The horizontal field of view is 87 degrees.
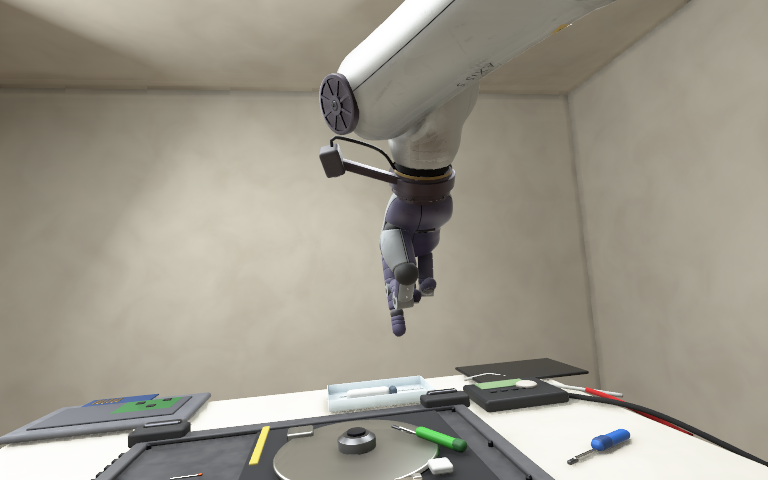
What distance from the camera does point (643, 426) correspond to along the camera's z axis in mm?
993

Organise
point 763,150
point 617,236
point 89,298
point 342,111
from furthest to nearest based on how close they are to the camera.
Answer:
1. point 617,236
2. point 89,298
3. point 763,150
4. point 342,111

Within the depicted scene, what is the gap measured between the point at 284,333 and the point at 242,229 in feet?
2.622

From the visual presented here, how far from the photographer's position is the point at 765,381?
79.69 inches

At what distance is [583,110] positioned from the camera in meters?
3.271

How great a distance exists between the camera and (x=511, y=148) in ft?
10.911

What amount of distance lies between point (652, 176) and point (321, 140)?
2.277 meters

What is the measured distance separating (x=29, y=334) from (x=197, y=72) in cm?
202.4

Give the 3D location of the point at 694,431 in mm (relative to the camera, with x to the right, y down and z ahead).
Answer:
(768, 474, 1010)

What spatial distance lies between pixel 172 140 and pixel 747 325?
3656 mm

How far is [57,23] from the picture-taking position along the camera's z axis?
2.166 metres

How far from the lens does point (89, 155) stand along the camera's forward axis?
2.810 meters

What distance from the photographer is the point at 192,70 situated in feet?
8.886

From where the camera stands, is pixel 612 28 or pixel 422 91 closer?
pixel 422 91

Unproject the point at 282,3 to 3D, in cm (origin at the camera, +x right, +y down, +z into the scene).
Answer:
(-52.8, -123.1, 212.5)

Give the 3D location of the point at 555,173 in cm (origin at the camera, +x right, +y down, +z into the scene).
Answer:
(141.4, -54.8, 336.5)

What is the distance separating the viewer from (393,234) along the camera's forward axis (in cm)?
42.1

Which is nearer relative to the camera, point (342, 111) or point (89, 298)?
point (342, 111)

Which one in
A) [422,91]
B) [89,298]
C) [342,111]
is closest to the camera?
[422,91]

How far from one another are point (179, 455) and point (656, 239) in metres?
2.842

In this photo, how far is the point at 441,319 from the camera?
3079mm

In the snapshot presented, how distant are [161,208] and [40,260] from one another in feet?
2.664

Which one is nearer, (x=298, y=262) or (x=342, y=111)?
(x=342, y=111)
